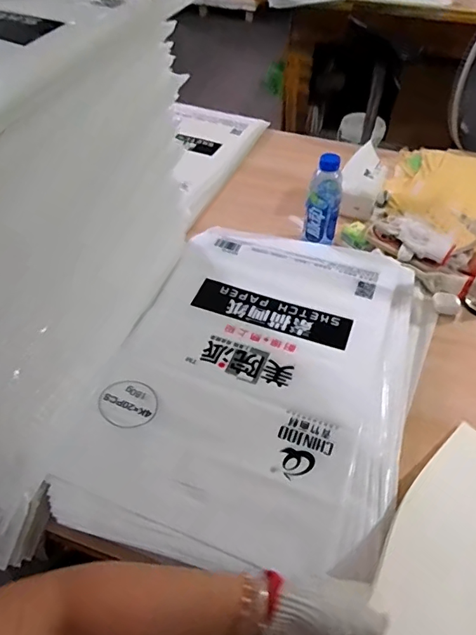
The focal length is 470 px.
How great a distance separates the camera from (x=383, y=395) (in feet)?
2.356

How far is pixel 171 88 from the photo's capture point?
66.0 centimetres

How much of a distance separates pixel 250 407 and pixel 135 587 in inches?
13.20

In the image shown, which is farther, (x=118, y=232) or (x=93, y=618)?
(x=118, y=232)

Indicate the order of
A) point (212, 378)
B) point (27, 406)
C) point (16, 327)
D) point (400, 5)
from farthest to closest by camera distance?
point (400, 5), point (212, 378), point (27, 406), point (16, 327)

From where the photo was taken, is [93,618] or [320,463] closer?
[93,618]

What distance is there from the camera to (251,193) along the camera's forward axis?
114.7 cm

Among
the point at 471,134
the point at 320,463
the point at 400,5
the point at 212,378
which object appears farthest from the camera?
the point at 400,5

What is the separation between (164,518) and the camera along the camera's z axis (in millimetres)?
607

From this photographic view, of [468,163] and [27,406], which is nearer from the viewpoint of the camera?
[27,406]

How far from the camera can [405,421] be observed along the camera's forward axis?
0.720 metres

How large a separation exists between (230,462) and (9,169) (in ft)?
1.473

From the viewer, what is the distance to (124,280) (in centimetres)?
72.6

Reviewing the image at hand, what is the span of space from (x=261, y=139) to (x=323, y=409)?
83.7 centimetres

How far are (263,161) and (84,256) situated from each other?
740 millimetres

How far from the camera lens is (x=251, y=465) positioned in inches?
25.36

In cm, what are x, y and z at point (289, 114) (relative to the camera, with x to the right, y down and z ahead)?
(26.2, -104.2, 242.7)

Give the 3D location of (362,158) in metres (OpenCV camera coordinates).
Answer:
(0.278, -0.356, 1.057)

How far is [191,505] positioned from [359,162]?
0.808 metres

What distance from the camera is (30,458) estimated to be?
22.73 inches

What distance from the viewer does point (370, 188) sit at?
3.455 ft

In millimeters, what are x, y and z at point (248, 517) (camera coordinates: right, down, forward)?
(13, 256, 603)

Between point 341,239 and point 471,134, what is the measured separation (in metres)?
0.613
